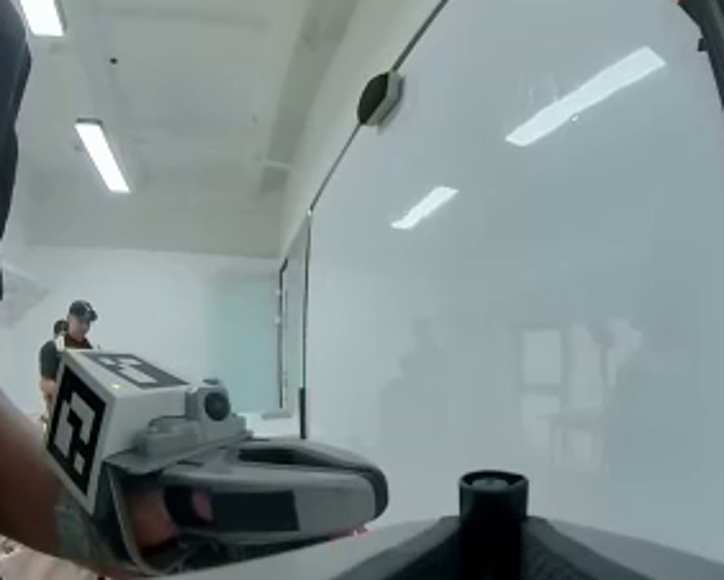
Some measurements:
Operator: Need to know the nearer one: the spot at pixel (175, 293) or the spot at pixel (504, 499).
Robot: the spot at pixel (504, 499)
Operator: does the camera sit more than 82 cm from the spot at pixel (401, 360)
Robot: nope
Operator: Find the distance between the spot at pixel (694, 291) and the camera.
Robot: ~15.0 cm
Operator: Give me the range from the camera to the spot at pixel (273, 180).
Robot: ~489.4 cm
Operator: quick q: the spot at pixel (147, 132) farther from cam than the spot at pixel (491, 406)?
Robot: yep
